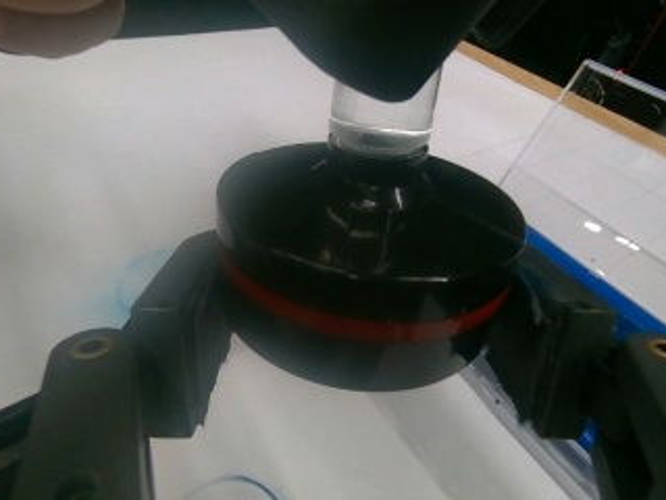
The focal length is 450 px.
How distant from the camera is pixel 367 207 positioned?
75mm

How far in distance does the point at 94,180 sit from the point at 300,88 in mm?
190

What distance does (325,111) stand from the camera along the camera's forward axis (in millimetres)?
350

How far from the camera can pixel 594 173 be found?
0.338 m

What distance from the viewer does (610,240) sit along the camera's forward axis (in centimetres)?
27.8

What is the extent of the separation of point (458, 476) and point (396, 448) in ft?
0.075

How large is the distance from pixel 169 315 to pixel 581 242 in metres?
0.267

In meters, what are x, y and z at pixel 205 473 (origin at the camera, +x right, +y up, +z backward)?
(-0.042, -0.073, -0.145)

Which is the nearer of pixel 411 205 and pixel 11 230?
pixel 411 205

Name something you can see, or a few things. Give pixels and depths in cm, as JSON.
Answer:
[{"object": "disc", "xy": [365, 271], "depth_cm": 6.7}]

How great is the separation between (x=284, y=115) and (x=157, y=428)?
0.963 feet

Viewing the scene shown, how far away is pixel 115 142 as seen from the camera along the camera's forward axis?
0.277m

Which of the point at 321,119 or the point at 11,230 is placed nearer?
the point at 11,230

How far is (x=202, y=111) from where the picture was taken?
32.2cm

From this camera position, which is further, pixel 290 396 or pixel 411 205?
pixel 290 396

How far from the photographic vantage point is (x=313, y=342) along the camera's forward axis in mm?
74

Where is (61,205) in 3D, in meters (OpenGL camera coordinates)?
(-0.141, 0.023, -0.229)

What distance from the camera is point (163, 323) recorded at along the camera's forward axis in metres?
0.067
